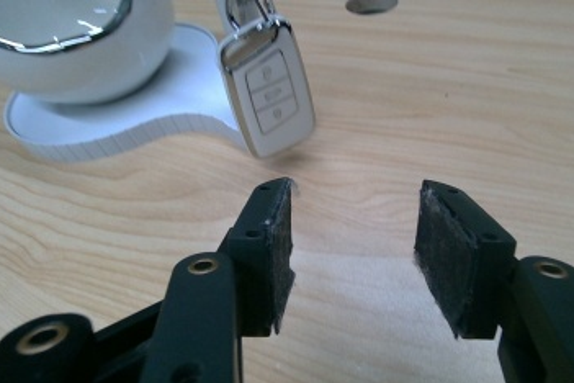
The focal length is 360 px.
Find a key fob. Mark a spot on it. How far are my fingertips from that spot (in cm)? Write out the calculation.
Where the fingertips would meet: pixel (354, 216), depth ≈ 11.2 cm
Key fob: pixel (267, 89), depth ≈ 16.9 cm
Forward = object depth - fingertip depth = 16.9 - 11.2 = 5.7 cm
Right of the fingertips ≈ -3.7 cm
Down from the fingertips ≈ -5.7 cm
Total distance = sqrt(forward^2 + right^2 + down^2) = sqrt(5.7^2 + (-3.7)^2 + (-5.7)^2) = 8.9 cm
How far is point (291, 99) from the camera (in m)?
0.176
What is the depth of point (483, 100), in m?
0.230
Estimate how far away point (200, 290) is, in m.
0.064
